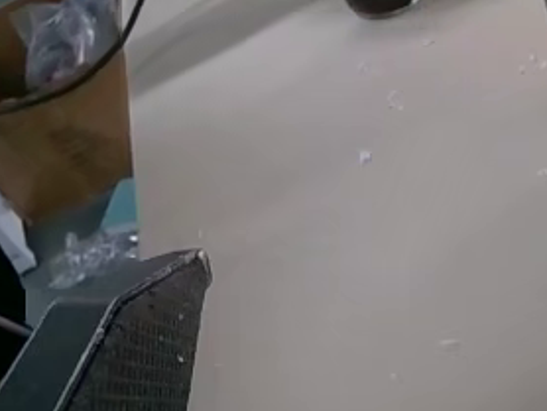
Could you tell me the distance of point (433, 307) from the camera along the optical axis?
317 millimetres

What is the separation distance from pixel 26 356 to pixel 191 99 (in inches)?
17.23

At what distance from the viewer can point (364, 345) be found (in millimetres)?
318

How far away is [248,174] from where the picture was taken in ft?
1.400

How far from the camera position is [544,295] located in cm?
30.0

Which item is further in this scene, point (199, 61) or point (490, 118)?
point (199, 61)

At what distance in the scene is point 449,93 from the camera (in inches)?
16.14

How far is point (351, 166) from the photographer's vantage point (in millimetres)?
399

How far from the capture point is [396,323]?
0.319 m

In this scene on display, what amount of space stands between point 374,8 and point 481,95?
0.370ft

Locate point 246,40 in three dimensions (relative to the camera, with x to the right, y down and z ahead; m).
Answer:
(-0.016, -0.110, 0.524)

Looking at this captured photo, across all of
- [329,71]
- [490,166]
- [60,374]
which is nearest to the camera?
[60,374]

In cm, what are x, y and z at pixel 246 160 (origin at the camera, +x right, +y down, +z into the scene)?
(-1.3, -2.5, 43.6)

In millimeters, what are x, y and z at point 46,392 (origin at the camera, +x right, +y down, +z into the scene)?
(-18, 15, 65)

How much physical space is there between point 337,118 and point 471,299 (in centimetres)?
15.3

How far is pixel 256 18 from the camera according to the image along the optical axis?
53.9 cm

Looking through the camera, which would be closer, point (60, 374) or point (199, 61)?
point (60, 374)

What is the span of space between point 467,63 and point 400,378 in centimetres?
20.0

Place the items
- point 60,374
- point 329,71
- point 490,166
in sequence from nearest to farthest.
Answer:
1. point 60,374
2. point 490,166
3. point 329,71

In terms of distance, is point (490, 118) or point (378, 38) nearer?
point (490, 118)

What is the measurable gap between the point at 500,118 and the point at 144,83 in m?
0.253

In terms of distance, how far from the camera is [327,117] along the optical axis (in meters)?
0.436

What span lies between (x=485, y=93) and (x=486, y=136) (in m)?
0.035
